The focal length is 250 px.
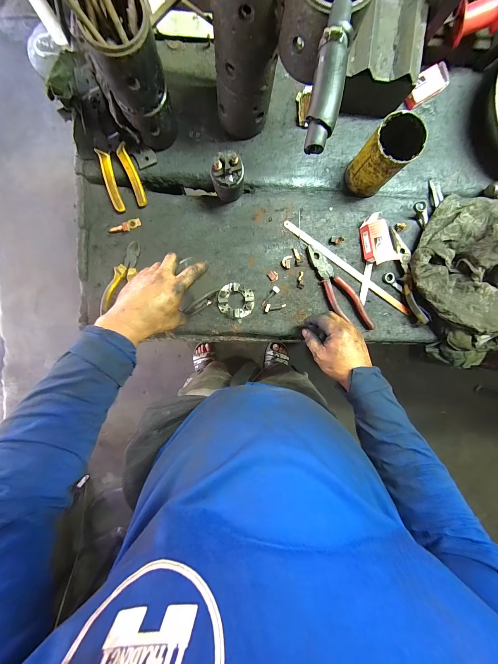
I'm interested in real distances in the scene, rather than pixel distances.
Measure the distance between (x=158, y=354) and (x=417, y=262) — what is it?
46.37 inches

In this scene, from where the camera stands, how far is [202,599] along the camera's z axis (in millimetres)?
143

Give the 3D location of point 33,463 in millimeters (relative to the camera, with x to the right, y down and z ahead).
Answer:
(-214, 130, 249)

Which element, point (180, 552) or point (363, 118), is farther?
point (363, 118)

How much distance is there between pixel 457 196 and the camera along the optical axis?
0.478 m

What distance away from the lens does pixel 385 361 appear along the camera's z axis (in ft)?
4.641

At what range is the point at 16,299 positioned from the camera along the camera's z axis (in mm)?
1231

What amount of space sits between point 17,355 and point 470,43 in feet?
5.969

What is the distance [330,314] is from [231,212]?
0.882 ft

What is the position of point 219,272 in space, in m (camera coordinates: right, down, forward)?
(-0.059, -0.117, 0.492)

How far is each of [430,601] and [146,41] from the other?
59.0 cm

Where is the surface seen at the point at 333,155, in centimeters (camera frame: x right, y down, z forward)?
(16.2, -33.6, 47.8)

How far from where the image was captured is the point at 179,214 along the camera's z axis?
0.474 meters

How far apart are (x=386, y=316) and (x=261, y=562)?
47.4 cm

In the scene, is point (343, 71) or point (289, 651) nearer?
point (289, 651)

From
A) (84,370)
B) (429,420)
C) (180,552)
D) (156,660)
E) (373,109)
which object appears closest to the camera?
(156,660)

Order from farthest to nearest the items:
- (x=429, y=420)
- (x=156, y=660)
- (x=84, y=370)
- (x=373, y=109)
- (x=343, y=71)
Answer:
(x=429, y=420) → (x=373, y=109) → (x=84, y=370) → (x=343, y=71) → (x=156, y=660)

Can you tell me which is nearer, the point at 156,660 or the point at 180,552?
the point at 156,660

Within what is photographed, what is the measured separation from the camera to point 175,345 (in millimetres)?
1308

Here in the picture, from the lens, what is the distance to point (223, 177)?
0.394m

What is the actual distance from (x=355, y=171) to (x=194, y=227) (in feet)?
1.006

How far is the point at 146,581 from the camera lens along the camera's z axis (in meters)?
0.153

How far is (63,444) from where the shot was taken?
0.271 m
